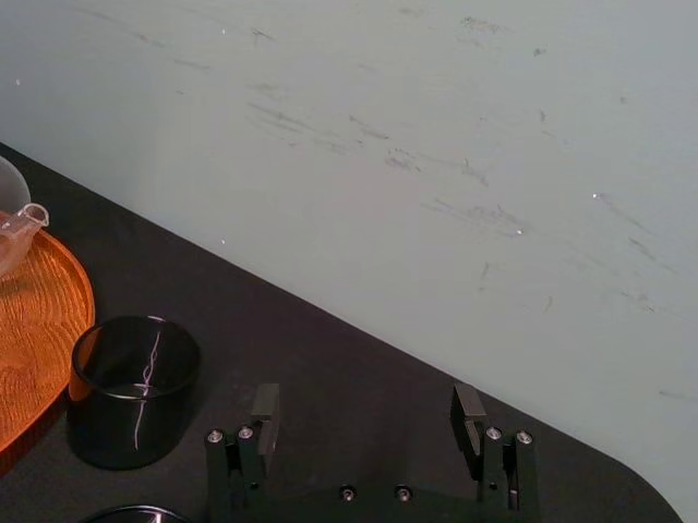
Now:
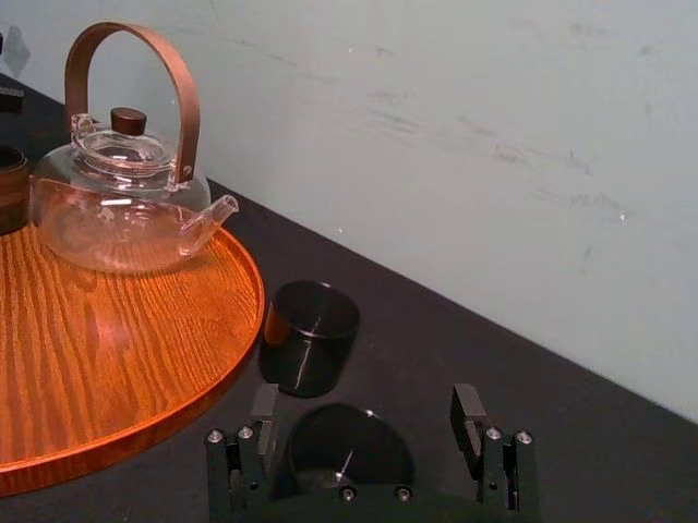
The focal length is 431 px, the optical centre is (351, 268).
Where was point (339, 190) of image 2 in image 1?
[218, 195]
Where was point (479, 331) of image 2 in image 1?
[371, 359]
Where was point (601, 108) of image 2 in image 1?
[496, 113]
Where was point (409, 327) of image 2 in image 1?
[287, 359]
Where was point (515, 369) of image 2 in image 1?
[406, 404]
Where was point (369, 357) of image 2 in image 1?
[228, 403]
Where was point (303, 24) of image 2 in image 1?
out of view
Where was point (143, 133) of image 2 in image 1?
out of view
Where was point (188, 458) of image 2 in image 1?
out of view
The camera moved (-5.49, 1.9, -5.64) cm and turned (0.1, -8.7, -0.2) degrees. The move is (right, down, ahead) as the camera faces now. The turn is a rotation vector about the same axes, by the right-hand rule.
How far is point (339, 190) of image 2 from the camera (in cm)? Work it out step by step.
Same point in image 1: (218, 195)
Lens distortion: small
With the camera's turn undone = (218, 195) rotated by (-0.1, 8.7, 0.2) degrees = (287, 198)
Shift in x = 287 - 339 = -52 px
Pixels from centre = 287 - 351 = -64 px
Depth = (focal length · move right - pixels from centre · move ahead) / shift = (431 · (-5.49) - (-64) · (-5.64)) / (-52) = (-2366.19 - 360.96) / (-52) = -2727.15 / (-52) = 52.4 cm
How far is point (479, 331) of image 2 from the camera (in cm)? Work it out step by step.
Same point in image 1: (371, 359)
Lens distortion: small
With the camera's turn undone = (371, 359) rotated by (-0.1, 8.7, 0.2) degrees = (437, 362)
Shift in x = 437 - 479 = -42 px
Pixels from centre = 437 - 351 = 86 px
Depth = (focal length · move right - pixels from centre · move ahead) / shift = (431 · (-5.49) - 86 · (-5.64)) / (-42) = (-2366.19 - (-485.04)) / (-42) = -1881.15 / (-42) = 44.8 cm
